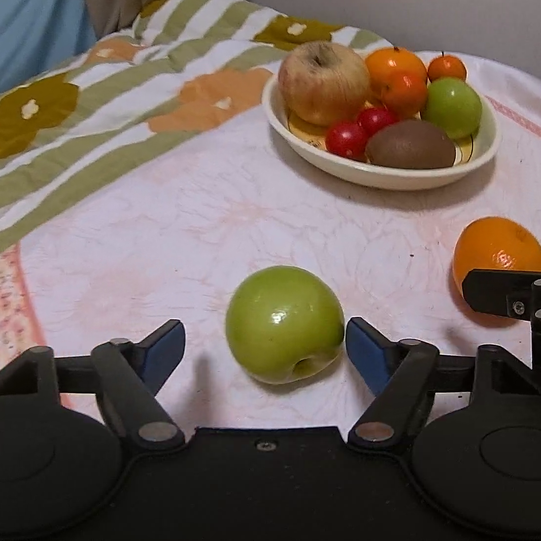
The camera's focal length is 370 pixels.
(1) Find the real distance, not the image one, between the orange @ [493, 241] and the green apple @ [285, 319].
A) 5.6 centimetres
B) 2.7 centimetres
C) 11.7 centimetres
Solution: C
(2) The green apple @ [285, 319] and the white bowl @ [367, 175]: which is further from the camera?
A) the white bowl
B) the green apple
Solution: A
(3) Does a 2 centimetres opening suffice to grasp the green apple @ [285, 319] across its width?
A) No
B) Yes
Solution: A
